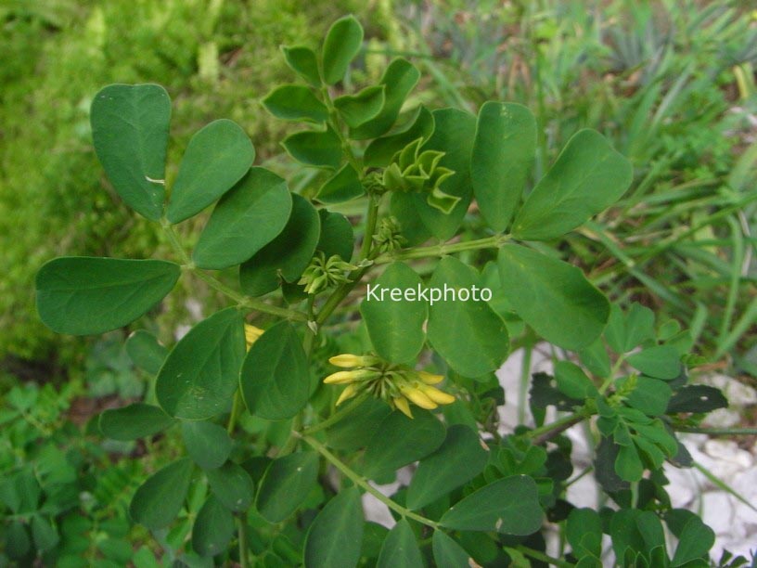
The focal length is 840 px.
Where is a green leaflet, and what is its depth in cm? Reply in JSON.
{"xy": [99, 291], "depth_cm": 12.2}
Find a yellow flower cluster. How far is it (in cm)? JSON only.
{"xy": [388, 382], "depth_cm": 13.1}
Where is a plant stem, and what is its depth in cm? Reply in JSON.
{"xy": [365, 484], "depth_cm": 14.2}
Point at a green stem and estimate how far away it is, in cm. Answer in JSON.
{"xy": [445, 249], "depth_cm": 12.6}
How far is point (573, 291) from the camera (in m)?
0.12
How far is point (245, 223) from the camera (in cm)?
12.5
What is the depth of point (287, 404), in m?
0.13
